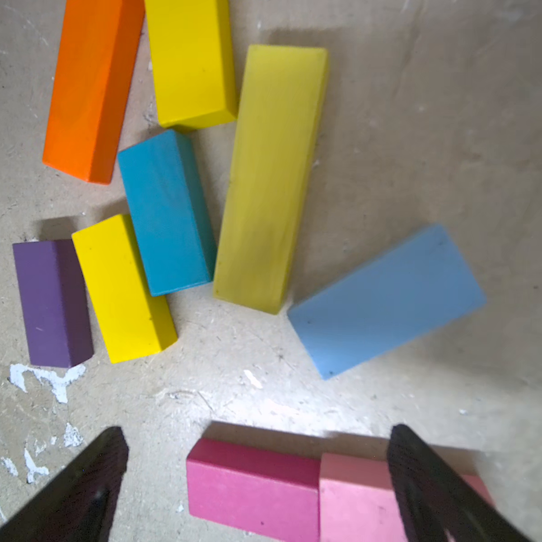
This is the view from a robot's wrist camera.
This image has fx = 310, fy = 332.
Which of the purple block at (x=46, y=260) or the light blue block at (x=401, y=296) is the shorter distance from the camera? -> light blue block
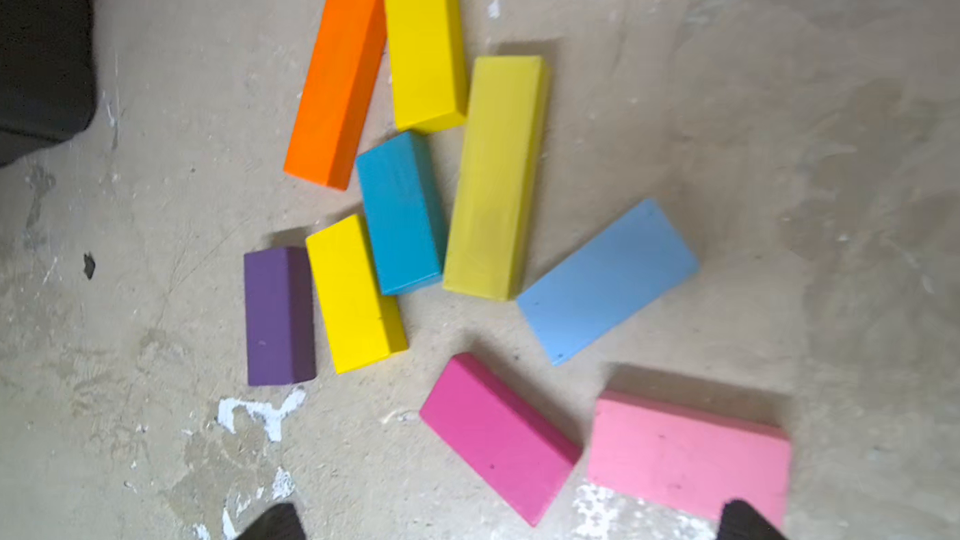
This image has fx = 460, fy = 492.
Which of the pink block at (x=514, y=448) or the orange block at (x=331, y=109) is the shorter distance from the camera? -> pink block
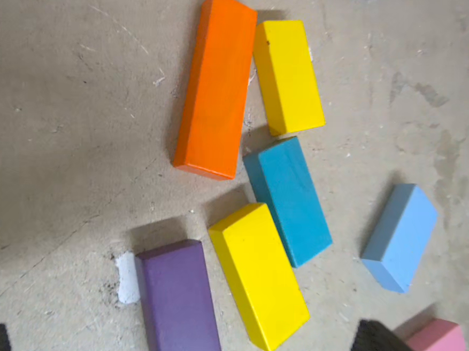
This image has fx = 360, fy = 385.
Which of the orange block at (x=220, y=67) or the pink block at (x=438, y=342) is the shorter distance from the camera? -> orange block
